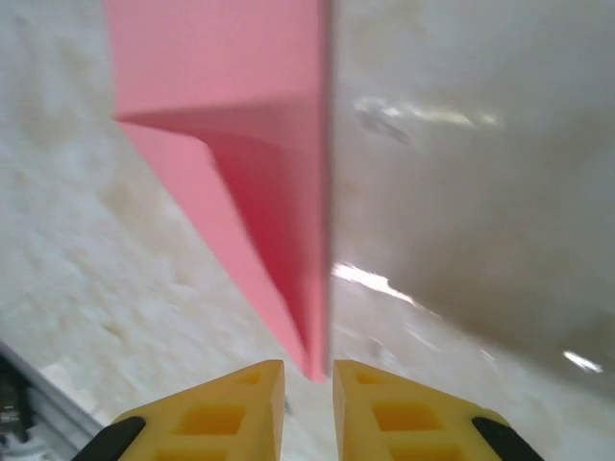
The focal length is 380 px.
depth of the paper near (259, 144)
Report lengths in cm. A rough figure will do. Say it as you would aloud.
Thirteen centimetres.
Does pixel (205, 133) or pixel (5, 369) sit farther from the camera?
Pixel (5, 369).
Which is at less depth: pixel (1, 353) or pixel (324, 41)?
Pixel (324, 41).
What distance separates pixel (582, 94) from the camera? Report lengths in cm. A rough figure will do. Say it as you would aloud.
Eight centimetres.
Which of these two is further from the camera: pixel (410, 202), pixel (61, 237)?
Pixel (61, 237).
